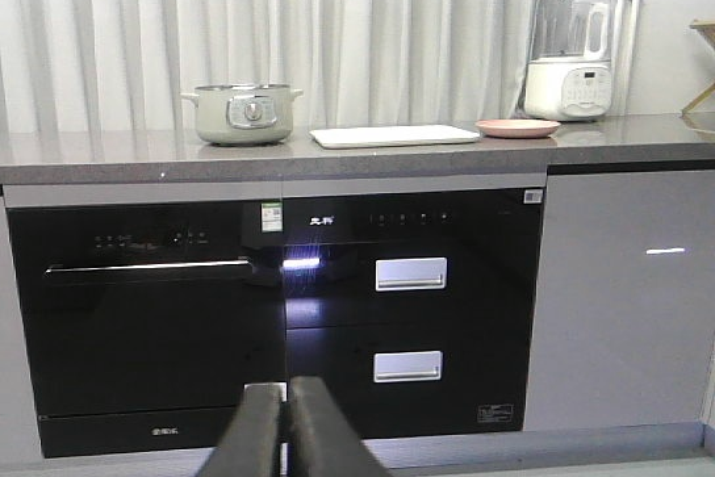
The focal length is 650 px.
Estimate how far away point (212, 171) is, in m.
1.385
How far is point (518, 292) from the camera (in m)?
1.523
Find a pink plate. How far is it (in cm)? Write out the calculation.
Position in the image: (509, 129)
Opposite edges: (479, 128), (556, 128)
Size in the image = 556 − 479 = 77 px
Physical size ≈ 17.7 cm
Depth = focal length × physical size / size in the image = 650 × 17.7 / 77 = 149.4 cm
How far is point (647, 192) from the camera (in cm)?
146.5
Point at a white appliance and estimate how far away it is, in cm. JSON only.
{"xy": [571, 71], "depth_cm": 178.3}
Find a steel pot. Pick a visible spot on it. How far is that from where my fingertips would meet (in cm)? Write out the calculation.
Where the fingertips would meet: pixel (280, 422), depth ≈ 12.0 cm
Steel pot: pixel (234, 113), depth ≈ 150.3 cm
Forward = object depth − fingertip depth = 150.3 − 12.0 = 138.3 cm
Right of the fingertips ≈ -10.2 cm
Down from the fingertips ≈ -36.9 cm
Total distance = √(forward² + right² + down²) = √(138.3² + (-10.2)² + (-36.9)²) = 143.5 cm
